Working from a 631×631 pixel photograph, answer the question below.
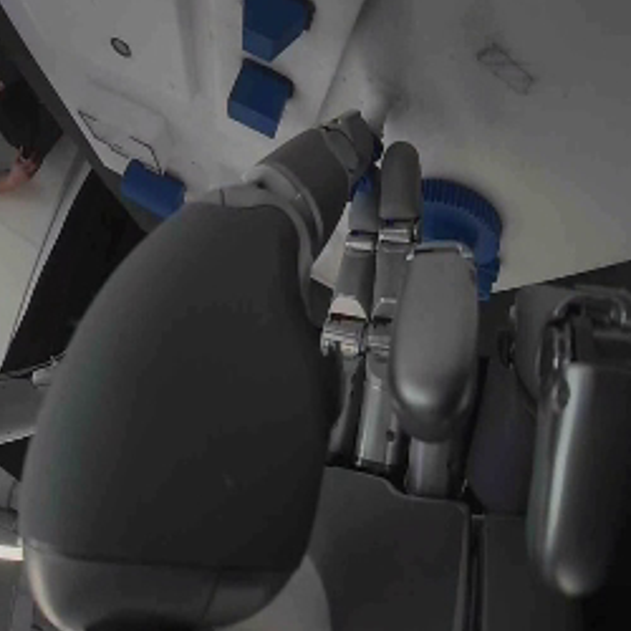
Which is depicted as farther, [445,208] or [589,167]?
[445,208]

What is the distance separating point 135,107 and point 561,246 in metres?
0.252

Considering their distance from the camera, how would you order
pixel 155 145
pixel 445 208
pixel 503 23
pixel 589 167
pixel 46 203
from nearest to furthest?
1. pixel 503 23
2. pixel 589 167
3. pixel 445 208
4. pixel 155 145
5. pixel 46 203

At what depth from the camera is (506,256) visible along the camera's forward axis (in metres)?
0.167

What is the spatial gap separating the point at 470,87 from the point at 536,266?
0.101 m

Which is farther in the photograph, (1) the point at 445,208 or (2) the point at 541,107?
(1) the point at 445,208

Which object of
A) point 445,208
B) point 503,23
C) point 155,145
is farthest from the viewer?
point 155,145

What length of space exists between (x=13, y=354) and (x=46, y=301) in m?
0.287

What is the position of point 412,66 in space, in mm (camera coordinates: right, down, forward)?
(33, -64, 97)

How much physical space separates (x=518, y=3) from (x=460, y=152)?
5.9cm

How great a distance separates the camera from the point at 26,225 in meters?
1.296

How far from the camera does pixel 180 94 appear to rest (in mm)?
146

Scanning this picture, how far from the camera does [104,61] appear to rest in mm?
137

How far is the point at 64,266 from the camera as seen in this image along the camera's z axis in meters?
1.444

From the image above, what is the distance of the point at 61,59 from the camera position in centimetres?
16.2

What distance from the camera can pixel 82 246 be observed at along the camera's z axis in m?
1.494

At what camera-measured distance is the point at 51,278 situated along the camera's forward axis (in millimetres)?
1407

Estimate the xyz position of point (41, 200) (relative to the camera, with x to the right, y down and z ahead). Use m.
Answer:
(-1.372, -0.430, 1.327)

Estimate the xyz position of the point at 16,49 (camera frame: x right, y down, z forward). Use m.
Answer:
(-0.241, -0.167, 0.173)

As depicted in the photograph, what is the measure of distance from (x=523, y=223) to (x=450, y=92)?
0.225 ft

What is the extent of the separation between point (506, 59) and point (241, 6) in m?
0.083

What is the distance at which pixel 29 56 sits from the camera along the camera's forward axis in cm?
17.7
